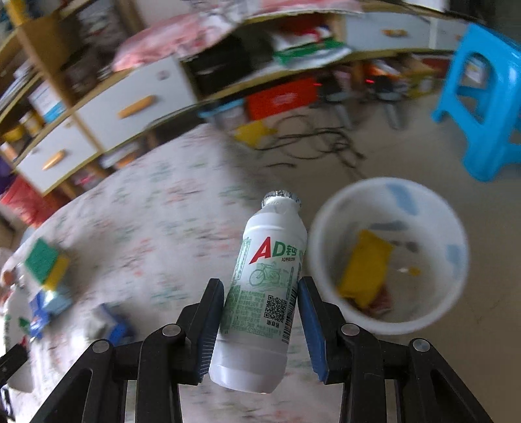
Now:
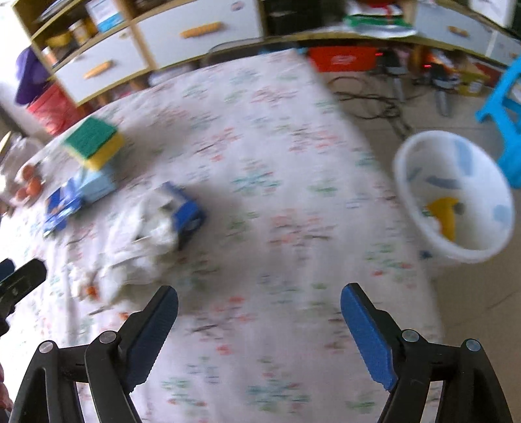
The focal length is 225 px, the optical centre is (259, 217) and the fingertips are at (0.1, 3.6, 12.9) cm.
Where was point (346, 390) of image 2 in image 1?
out of view
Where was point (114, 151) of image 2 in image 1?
[62, 273]
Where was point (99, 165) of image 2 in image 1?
[52, 289]
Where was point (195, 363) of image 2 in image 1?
out of view
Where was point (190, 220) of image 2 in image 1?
[122, 337]
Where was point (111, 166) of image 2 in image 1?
[64, 285]
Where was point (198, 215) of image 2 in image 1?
[128, 333]
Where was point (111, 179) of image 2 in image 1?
[67, 296]
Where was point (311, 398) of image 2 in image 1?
out of view
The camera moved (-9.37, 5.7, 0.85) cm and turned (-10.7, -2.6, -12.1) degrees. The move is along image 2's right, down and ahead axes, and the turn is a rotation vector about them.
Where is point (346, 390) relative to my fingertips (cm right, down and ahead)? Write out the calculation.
Match in image 1: out of view, so can't triangulate
Estimated depth ~ 13.0 cm
Right of the camera ~ 7.0 cm
Down from the camera ~ 13.8 cm
Offset = (right, down, depth) - fingertips = (7.0, 13.8, 13.0) - (0.1, 3.6, 12.9) = (6.9, 10.2, 0.1) cm
Would the fingertips close on that exact spot? no
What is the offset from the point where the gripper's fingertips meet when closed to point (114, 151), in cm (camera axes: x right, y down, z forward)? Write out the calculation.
Match in image 1: (62, 273)
Lens distortion: too large to triangulate
Estimated depth ~ 21.9 cm
Right of the camera ~ -17.3 cm
Down from the camera ~ -7.9 cm
Offset = (right, down, depth) - fingertips = (-17.3, -7.9, 21.9) - (0.1, 3.6, 12.9) = (-17.4, -11.5, 9.0) cm
Would the fingertips close on that exact spot? no
